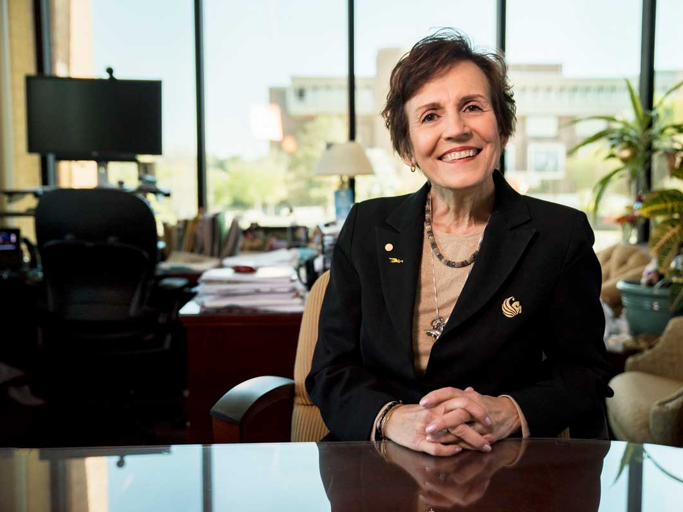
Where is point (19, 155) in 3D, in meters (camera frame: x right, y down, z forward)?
(-2.66, -0.83, 5.82)

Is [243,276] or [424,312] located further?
[243,276]

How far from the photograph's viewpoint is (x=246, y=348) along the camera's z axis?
7.99 feet

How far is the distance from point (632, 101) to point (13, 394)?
198 inches

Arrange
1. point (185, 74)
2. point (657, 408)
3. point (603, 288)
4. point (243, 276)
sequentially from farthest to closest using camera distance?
point (185, 74)
point (603, 288)
point (243, 276)
point (657, 408)

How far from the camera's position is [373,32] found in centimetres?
614

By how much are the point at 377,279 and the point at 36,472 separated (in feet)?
2.60

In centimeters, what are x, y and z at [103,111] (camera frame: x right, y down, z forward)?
(-145, -88, 427)

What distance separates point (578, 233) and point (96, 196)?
2.38 meters

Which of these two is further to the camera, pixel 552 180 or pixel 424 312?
pixel 552 180

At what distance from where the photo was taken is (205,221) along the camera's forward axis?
4.60 meters

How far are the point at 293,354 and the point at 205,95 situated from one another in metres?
4.11

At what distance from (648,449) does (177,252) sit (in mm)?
3905

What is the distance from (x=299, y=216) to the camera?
6282 mm

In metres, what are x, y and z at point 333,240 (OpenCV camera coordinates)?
(-0.03, -0.06, 2.83)

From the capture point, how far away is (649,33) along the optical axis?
20.3ft

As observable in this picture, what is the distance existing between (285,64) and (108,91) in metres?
2.19

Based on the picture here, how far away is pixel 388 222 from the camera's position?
164 centimetres

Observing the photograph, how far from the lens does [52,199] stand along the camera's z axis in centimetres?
323

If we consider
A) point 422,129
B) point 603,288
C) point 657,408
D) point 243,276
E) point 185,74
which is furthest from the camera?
point 185,74

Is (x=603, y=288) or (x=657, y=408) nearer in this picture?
(x=657, y=408)

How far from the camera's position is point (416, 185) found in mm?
6336

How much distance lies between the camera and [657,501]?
0.95 m
